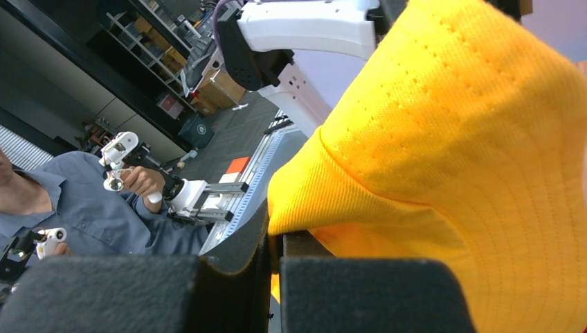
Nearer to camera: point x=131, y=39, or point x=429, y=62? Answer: Point x=429, y=62
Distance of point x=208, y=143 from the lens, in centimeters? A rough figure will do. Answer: 389 centimetres
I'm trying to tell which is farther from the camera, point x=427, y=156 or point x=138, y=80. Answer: Point x=138, y=80
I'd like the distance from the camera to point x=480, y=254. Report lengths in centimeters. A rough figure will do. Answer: 11 centimetres
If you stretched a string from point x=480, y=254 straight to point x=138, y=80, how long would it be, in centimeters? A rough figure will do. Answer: 476 centimetres
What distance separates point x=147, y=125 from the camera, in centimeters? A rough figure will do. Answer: 390 centimetres
